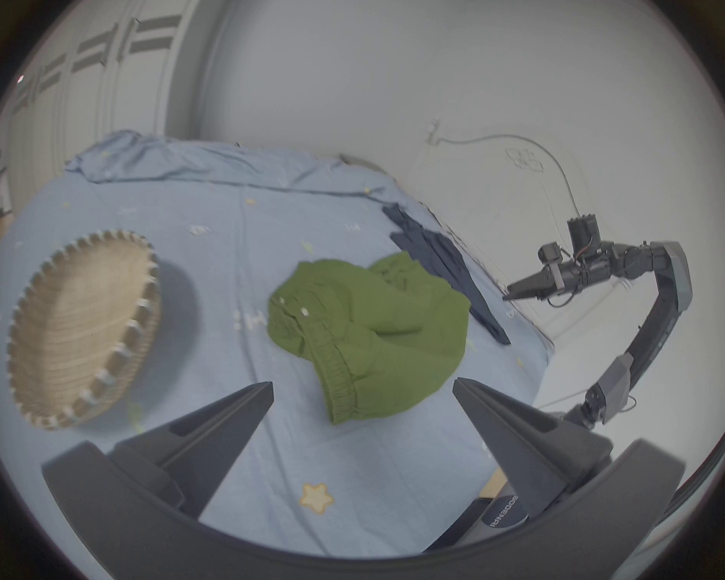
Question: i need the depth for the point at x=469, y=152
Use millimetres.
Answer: 898 mm

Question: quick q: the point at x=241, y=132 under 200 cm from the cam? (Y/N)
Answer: Y

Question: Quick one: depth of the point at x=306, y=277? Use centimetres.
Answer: 31.6 cm

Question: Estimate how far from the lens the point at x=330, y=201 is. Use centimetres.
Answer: 66.7 cm

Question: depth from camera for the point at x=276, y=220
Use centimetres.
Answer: 45.9 cm

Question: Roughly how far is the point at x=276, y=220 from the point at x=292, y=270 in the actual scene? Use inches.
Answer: 7.3 in

